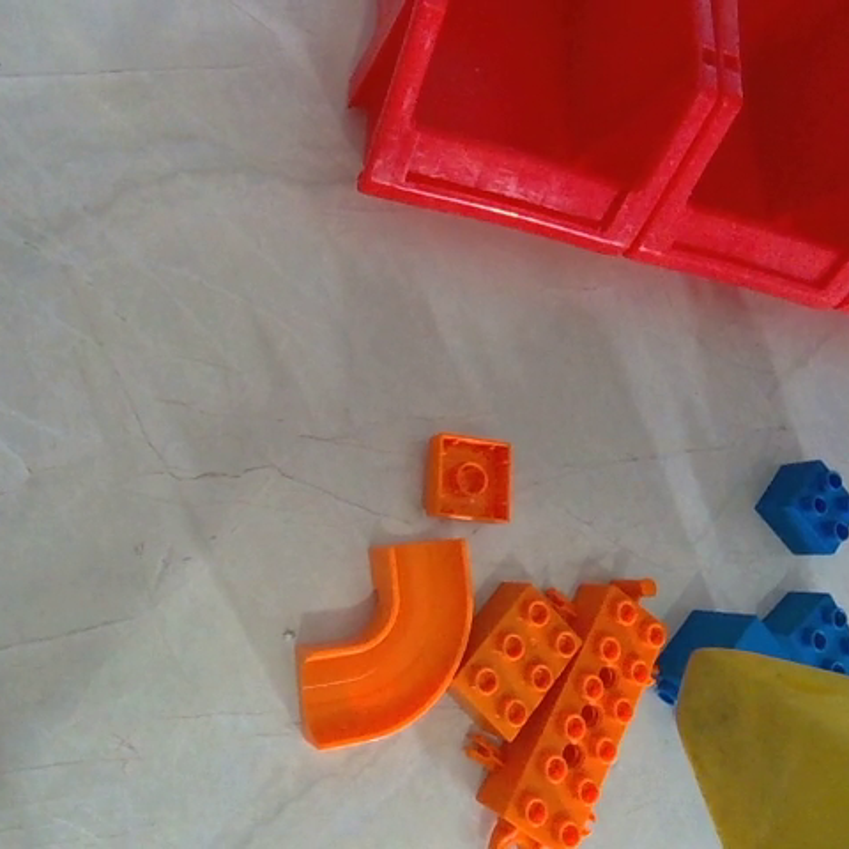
Sorting by position in the frame with the highest in the image listed first, which of the settled blue brick near <807, 623> or the orange square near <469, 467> comes first?
=> the orange square
In a photo editor, should I drag the settled blue brick near <807, 623> left or right to bring it horizontally closer to the orange square?
=> left
Which way should I push the orange square to get it farther from the settled blue brick near <807, 623>: left or right, from the camera's view?
=> left
Does hugging the right side of the frame give more or less clearance from the small blue studded plastic brick near <807, 504> than hugging the left side?
=> less
